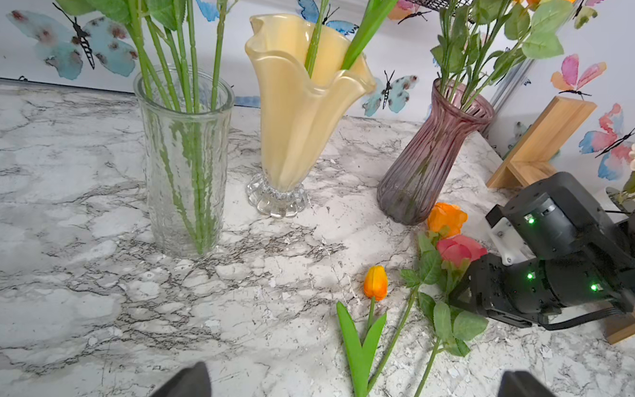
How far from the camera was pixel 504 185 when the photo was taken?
70.8cm

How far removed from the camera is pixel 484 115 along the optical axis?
44.9 cm

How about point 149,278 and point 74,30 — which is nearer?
point 149,278

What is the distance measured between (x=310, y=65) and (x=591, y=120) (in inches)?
28.53

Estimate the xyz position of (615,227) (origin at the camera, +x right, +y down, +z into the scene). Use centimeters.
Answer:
(26.0, 2.4, 25.1)

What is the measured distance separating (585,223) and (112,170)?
54.7 centimetres

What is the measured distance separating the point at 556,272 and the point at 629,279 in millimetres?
57

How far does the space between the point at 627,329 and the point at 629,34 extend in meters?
0.584

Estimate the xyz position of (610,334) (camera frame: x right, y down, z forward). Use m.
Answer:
(0.515, 0.224, 0.503)

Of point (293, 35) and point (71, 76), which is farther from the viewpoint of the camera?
point (71, 76)

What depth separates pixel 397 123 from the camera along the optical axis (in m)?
0.769

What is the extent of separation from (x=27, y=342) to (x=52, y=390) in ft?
0.163

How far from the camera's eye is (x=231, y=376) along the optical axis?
0.336 metres

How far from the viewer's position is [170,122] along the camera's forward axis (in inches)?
10.97

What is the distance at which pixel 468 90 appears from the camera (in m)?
0.444

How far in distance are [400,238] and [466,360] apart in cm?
19.1

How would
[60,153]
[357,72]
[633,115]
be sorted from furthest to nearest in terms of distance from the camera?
[633,115] → [60,153] → [357,72]

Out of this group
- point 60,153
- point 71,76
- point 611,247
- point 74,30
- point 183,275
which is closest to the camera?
point 611,247

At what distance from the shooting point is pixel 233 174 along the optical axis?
518 mm

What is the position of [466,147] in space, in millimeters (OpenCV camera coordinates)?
(389, -122, 794)

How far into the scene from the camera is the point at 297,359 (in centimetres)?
36.2

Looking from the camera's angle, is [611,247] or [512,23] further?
[512,23]

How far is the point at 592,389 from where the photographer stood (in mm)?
425
